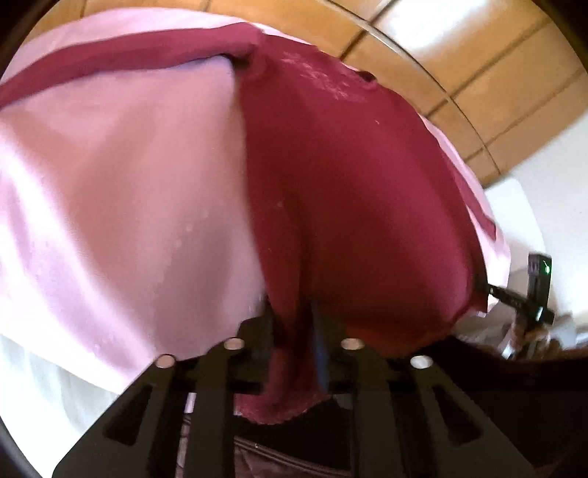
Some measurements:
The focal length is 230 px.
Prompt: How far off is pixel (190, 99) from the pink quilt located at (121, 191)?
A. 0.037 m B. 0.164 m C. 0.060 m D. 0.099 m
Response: D.

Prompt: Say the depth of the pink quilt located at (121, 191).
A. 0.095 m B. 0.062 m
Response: A.

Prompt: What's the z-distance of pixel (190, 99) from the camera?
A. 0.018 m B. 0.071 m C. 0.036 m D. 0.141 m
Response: D.

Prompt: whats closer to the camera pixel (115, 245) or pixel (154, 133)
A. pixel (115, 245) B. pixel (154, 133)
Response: A.

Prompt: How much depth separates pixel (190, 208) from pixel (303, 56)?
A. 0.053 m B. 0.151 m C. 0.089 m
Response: B.

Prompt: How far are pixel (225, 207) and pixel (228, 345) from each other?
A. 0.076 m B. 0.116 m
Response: A.

